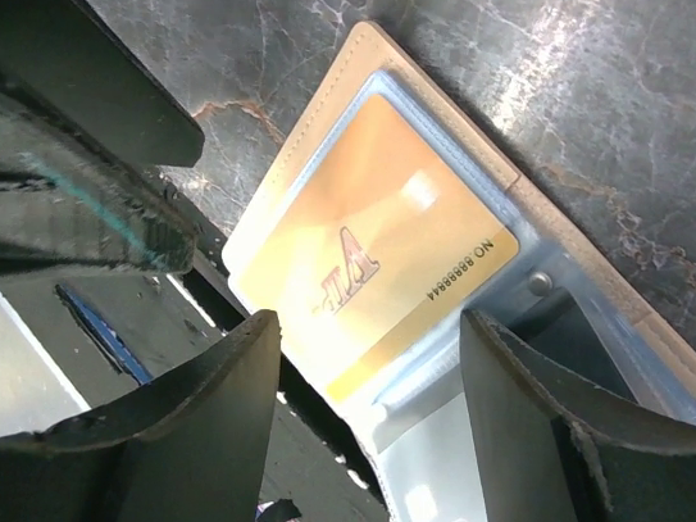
The estimated depth of the spot at pixel (504, 467) from the camera is 10 cm.
The difference in camera distance, the spot at pixel (150, 127) minus the spot at pixel (419, 63), is 2 cm.
The camera's distance to the spot at pixel (250, 371) comes out to 11 cm.
In the comparison between the spot at pixel (148, 305) and the spot at pixel (362, 180), the closer to the camera is the spot at pixel (362, 180).
The z-distance from the camera to the spot at pixel (326, 423) is 20 cm.
The spot at pixel (150, 127) lies at a distance from the spot at pixel (504, 467) of about 13 cm.
